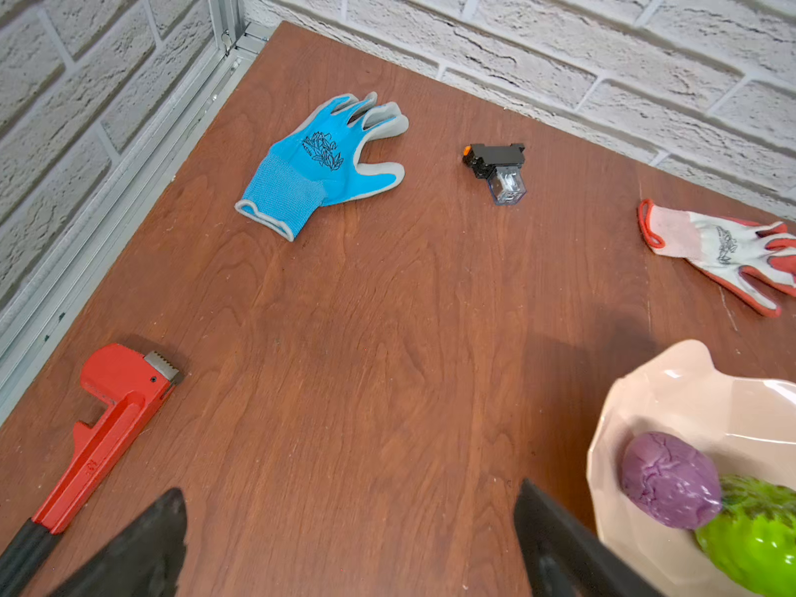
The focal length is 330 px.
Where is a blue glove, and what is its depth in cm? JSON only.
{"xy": [309, 175], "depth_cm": 34.6}
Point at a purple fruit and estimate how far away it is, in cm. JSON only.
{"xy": [667, 473], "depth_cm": 24.3}
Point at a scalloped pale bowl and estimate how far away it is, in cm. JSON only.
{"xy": [750, 421], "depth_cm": 29.3}
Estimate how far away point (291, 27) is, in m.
0.459
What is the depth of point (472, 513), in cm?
26.3
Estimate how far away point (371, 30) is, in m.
0.445
